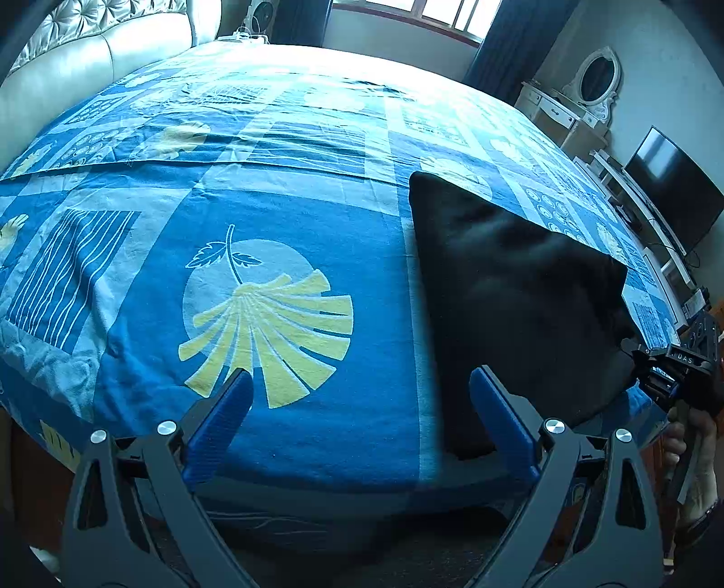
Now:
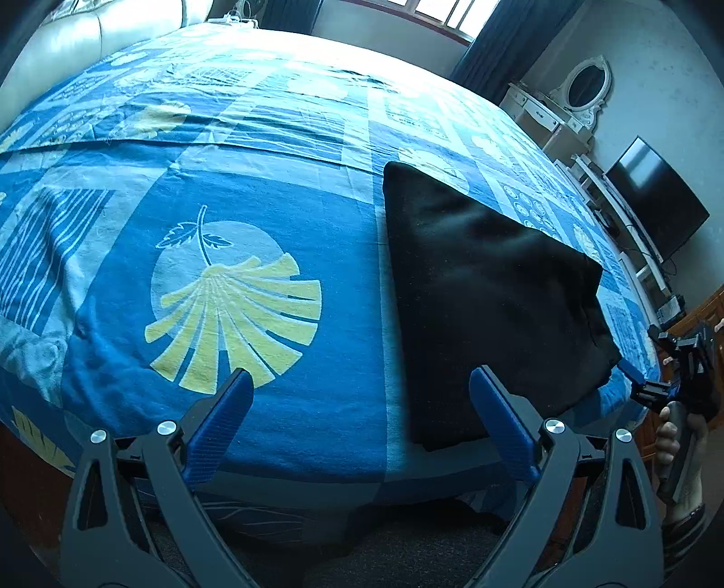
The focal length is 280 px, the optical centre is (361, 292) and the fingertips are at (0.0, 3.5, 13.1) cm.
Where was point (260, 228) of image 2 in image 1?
[289, 245]
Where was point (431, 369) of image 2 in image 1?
[462, 380]
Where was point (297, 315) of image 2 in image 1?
[329, 330]
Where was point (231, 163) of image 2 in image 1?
[255, 180]
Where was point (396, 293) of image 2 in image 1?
[427, 306]
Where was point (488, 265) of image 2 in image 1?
[516, 273]
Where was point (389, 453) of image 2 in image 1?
[421, 463]
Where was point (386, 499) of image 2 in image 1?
[417, 508]
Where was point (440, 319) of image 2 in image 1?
[470, 330]
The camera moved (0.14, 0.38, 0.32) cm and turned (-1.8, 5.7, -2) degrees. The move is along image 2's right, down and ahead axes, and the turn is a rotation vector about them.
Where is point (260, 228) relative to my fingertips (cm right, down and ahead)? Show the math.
Match in image 1: (289, 245)
Lens distortion: small
Without the rotation = (289, 245) rotated by (1.8, -5.7, 2) degrees = (260, 231)
Shift in y = 231 - 228 = 3 px, too small to triangulate
Depth ≈ 21.2 cm
Right of the camera ≈ -8.1 cm
Down from the camera ≈ -5.1 cm
From the fingertips = (right, down, depth) - fingertips = (-8.1, -5.1, 21.2) - (0.0, 3.5, 13.1) = (-8.1, -8.6, 8.1) cm
Would closing now pinch that exact spot? no
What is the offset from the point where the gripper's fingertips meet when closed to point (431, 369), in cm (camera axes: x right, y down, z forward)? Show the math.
Match in image 1: (462, 380)
Lens distortion: small
Without the rotation = (462, 380) rotated by (1.8, -5.7, 2) degrees = (428, 371)
Shift in x = 428 - 431 = -3 px, too small to triangulate
Depth ≈ 17.6 cm
Right of the camera ≈ 4.6 cm
Down from the camera ≈ 5.1 cm
From the fingertips = (right, down, depth) - fingertips = (4.6, 5.1, 17.6) - (0.0, 3.5, 13.1) = (4.6, 1.6, 4.5) cm
Would closing now pinch that exact spot? no
